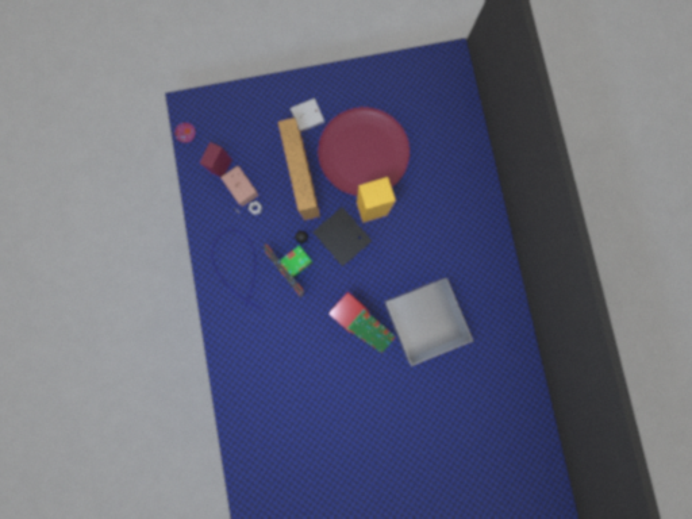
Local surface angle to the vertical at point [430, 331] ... 90°
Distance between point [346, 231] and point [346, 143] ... 273 mm
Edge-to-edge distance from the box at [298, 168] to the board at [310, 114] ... 21 mm
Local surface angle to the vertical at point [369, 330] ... 37°
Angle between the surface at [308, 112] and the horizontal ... 4°
